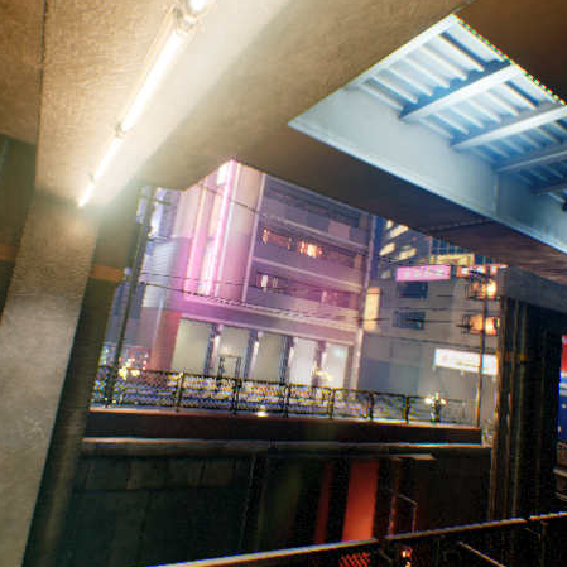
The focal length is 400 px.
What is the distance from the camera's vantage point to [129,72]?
378 centimetres

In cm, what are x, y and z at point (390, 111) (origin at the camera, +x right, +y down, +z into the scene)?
(229, -372, 873)

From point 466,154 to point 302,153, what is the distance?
14.9 ft

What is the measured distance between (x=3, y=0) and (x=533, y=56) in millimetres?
5955

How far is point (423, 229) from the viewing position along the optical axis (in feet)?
40.0

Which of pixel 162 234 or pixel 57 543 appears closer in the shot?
pixel 57 543

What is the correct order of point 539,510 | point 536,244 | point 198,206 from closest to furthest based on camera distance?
1. point 536,244
2. point 539,510
3. point 198,206

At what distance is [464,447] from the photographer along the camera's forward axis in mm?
20884

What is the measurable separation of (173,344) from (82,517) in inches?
500

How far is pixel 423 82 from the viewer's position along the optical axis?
8063mm

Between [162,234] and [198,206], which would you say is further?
[162,234]

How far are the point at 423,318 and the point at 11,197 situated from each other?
36469 mm

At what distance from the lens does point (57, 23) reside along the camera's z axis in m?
3.21

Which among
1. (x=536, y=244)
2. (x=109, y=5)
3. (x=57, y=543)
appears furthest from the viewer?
(x=536, y=244)

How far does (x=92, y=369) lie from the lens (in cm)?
976

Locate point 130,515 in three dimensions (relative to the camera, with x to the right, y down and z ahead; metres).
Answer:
(-4.70, 7.07, 12.38)

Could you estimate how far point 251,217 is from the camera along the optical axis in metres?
27.0

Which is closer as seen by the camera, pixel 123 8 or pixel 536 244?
pixel 123 8

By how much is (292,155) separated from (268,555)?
7078mm

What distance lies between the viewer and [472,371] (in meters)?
34.2

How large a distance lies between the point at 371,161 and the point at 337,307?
22.8 metres

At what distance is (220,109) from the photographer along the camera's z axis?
17.7ft

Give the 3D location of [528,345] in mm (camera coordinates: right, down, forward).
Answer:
(11642, 2897, 20314)
